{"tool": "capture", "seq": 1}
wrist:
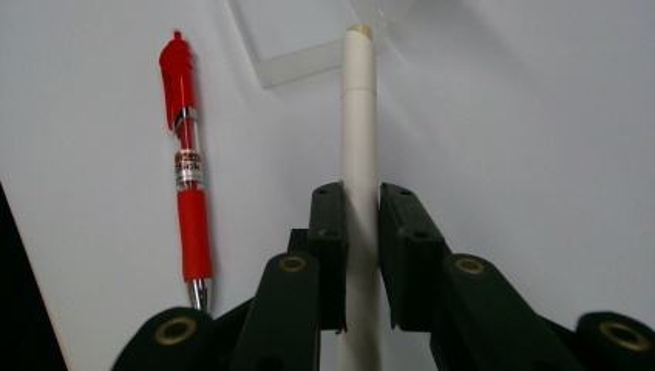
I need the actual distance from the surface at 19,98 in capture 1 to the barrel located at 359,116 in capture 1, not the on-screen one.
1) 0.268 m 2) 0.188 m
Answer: 2) 0.188 m
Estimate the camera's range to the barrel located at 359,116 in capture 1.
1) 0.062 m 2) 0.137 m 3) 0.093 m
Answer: 3) 0.093 m
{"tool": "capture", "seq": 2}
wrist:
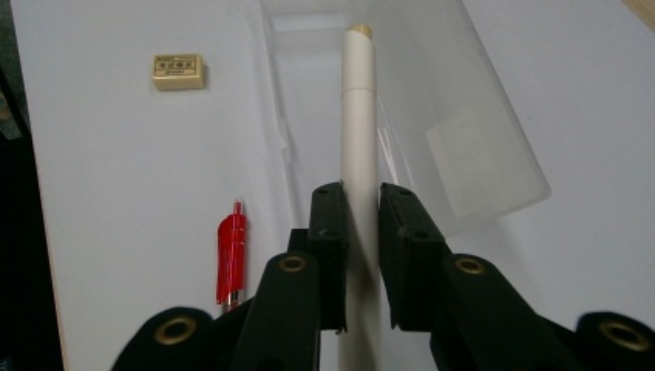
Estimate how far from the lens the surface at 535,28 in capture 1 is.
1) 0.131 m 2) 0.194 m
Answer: 2) 0.194 m
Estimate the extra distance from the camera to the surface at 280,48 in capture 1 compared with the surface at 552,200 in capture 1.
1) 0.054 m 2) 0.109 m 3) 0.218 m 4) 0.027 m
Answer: 4) 0.027 m
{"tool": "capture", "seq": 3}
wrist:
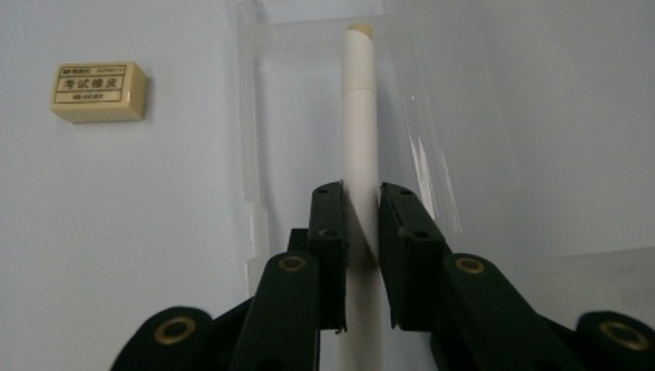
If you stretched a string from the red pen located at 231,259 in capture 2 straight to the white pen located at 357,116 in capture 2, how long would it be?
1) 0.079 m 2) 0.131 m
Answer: 2) 0.131 m
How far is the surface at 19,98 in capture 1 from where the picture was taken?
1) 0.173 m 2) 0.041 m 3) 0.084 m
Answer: 1) 0.173 m
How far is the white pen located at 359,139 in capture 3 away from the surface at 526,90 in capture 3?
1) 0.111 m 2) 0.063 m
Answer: 1) 0.111 m
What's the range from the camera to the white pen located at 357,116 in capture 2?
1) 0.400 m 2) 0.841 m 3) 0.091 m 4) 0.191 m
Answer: 3) 0.091 m
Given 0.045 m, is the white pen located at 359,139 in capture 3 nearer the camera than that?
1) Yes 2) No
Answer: 2) No
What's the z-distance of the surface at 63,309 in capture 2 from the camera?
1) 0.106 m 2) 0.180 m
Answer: 2) 0.180 m
